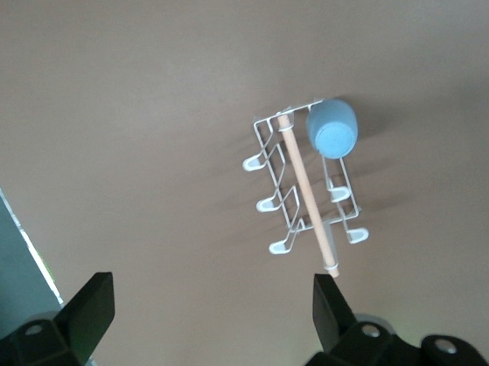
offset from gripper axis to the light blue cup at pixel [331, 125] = Right 13.9 cm, then up 9.1 cm
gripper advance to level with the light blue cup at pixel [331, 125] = 29.6 cm
